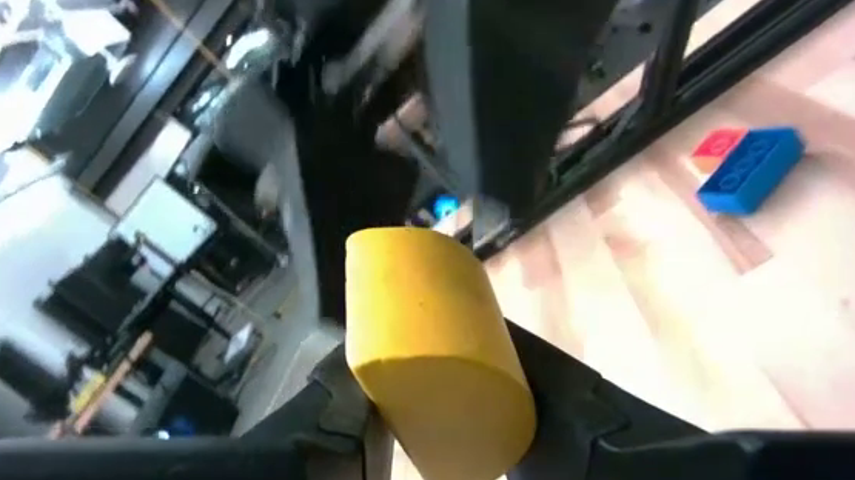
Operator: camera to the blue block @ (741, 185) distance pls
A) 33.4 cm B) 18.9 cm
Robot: A
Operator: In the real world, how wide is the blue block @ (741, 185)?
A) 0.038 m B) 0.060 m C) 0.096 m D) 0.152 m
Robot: A
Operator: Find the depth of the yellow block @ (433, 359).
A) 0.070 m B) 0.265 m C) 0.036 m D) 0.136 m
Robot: A
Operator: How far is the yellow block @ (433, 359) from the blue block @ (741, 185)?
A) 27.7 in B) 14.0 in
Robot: B
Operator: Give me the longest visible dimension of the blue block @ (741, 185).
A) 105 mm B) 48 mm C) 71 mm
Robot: C
